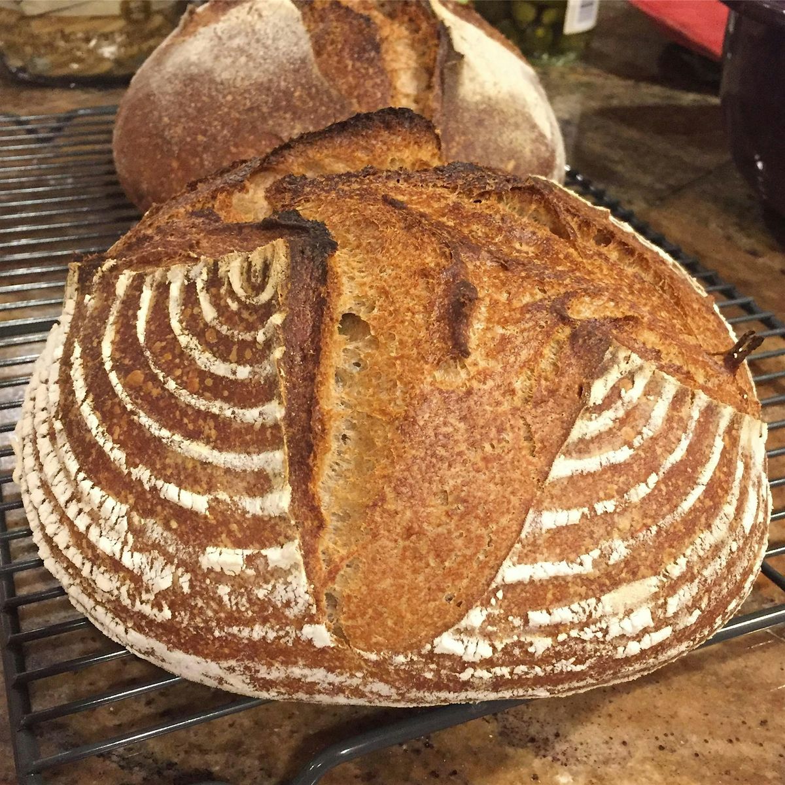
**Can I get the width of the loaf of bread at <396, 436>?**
23.0 cm

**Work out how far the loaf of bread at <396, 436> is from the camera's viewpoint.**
It's about 35.2 cm away.

